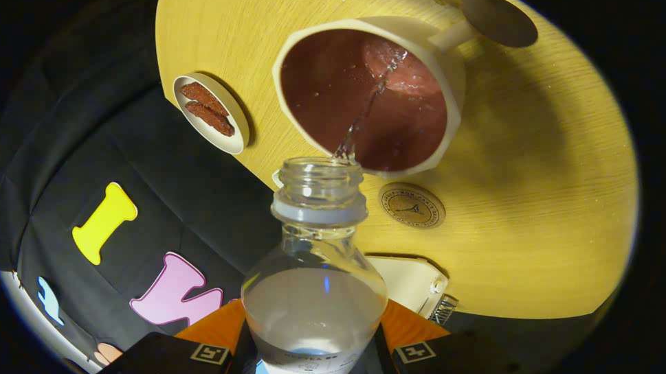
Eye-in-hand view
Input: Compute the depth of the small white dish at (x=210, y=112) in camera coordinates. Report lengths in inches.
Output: About 14.1 inches from the camera.
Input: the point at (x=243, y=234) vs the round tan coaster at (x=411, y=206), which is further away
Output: The point at (x=243, y=234), by depth.
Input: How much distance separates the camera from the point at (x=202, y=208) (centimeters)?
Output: Roughly 57.2 centimeters.
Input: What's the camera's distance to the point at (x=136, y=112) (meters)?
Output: Somewhere near 0.559 meters.
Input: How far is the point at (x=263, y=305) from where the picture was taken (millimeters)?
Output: It's about 78 millimeters away.
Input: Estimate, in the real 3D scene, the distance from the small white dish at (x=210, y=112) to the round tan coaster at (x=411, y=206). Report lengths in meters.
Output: Approximately 0.394 meters.
